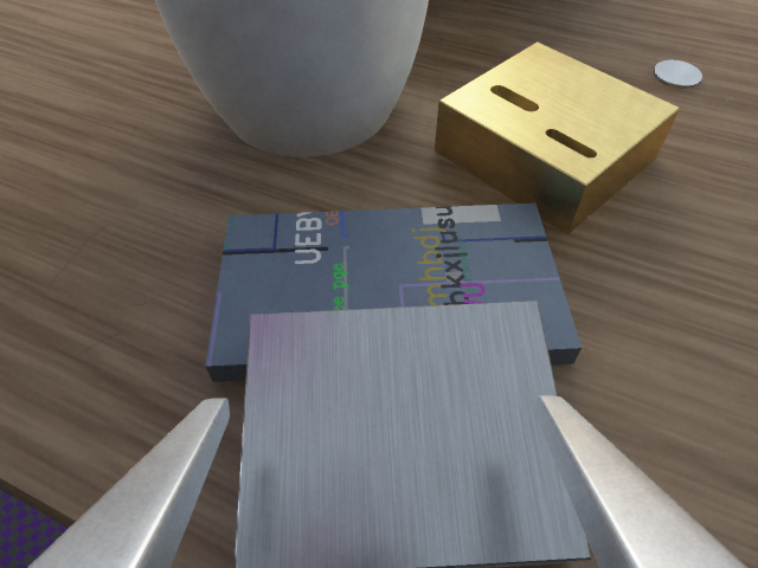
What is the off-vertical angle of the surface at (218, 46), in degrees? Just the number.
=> 6
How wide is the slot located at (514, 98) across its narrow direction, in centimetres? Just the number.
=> 0.8
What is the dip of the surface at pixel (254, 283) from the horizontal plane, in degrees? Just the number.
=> 0
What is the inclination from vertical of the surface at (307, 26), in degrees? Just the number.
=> 3
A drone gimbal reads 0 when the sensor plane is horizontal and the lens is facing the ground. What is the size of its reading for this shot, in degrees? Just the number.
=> 38
